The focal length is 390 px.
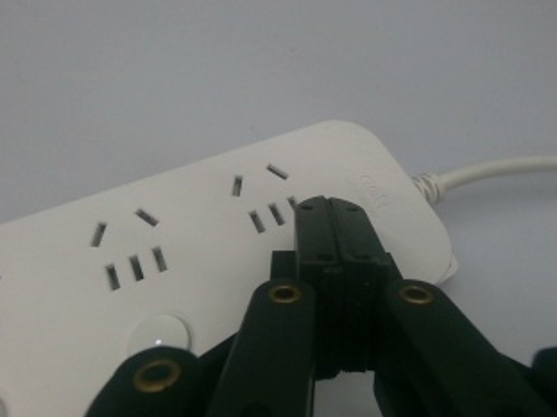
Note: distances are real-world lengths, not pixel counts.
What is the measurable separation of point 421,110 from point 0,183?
7.37 inches

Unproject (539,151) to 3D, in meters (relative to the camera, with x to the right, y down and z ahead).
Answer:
(0.124, -0.027, 0.182)

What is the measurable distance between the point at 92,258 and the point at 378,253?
0.260 feet

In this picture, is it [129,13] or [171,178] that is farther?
[129,13]

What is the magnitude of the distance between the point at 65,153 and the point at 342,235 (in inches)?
5.17

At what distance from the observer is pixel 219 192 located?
4.79 inches

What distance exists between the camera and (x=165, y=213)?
4.62 inches

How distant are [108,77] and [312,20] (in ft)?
0.382

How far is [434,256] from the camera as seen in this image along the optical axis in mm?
113

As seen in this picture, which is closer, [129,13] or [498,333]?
[498,333]

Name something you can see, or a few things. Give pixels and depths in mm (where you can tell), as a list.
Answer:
- cord [548, 161]
- strip [83, 262]: 109 mm

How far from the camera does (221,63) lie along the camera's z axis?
0.197 metres

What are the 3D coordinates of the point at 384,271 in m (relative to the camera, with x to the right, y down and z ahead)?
(0.021, 0.012, 0.075)

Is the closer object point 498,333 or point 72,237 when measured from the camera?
point 72,237

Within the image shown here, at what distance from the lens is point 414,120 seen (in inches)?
7.35

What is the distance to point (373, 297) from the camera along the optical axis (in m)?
0.076

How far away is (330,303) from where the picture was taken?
77 mm

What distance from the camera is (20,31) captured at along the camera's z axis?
0.198 m
